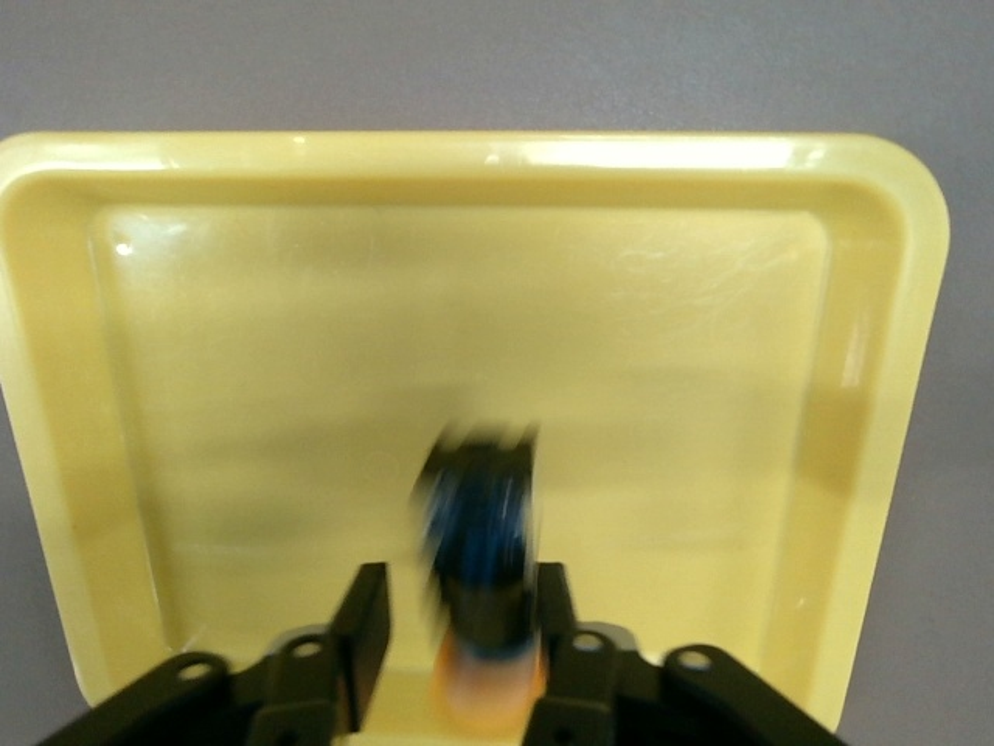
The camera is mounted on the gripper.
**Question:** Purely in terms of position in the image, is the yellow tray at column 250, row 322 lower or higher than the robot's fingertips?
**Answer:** higher

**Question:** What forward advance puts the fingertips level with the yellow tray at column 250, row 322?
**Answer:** 85 mm

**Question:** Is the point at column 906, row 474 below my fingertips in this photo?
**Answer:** no

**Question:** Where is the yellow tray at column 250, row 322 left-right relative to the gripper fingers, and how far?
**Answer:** 88 mm left

